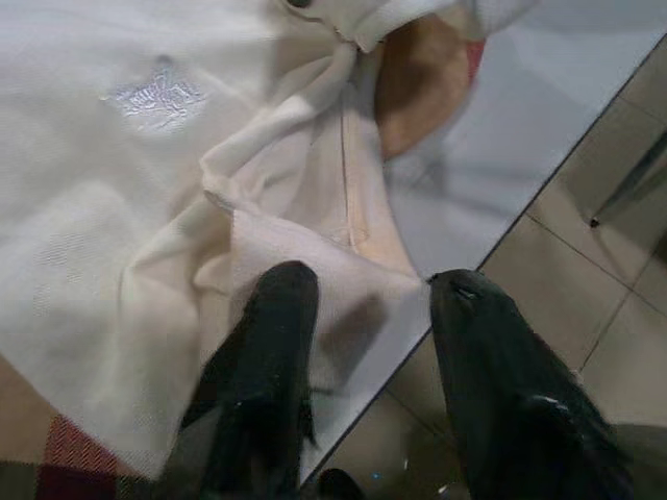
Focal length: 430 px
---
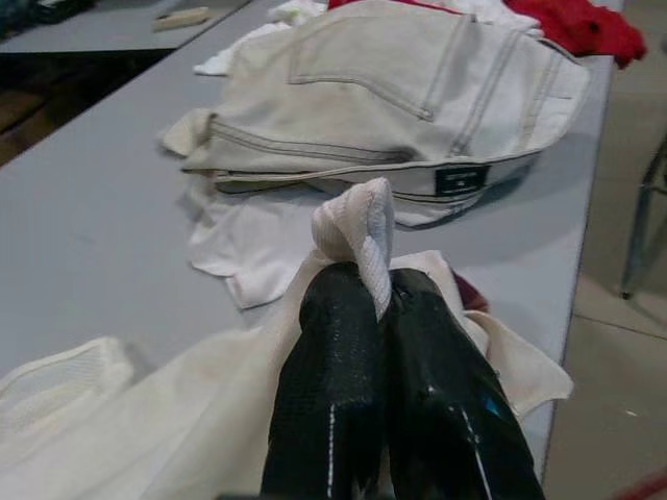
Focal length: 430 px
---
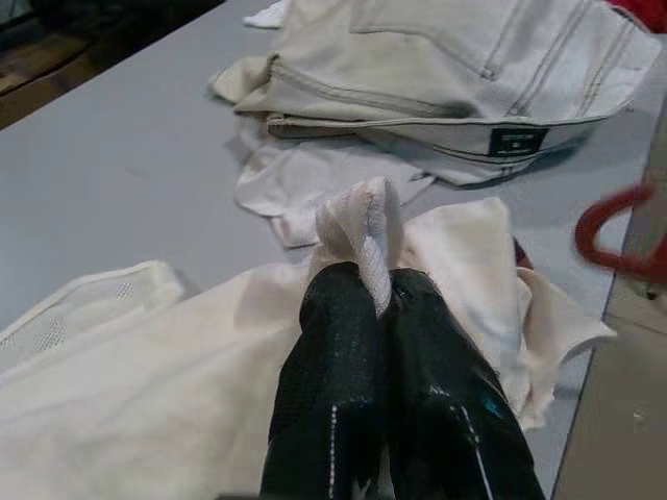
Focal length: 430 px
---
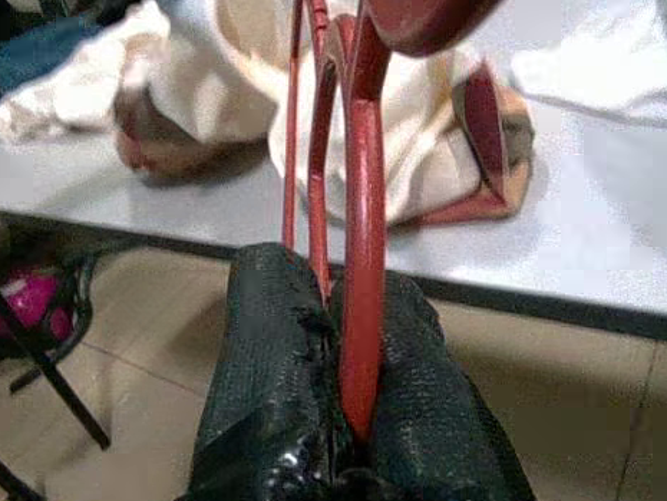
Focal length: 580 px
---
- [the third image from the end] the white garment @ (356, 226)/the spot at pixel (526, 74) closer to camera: white garment @ (356, 226)
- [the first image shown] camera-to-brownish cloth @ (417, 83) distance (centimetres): 18.7
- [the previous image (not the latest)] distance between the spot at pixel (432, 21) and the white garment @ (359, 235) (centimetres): 32.0
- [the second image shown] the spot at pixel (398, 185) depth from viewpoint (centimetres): 32.2
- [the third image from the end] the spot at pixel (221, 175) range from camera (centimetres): 35.3
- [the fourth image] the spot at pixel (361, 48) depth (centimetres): 6.6
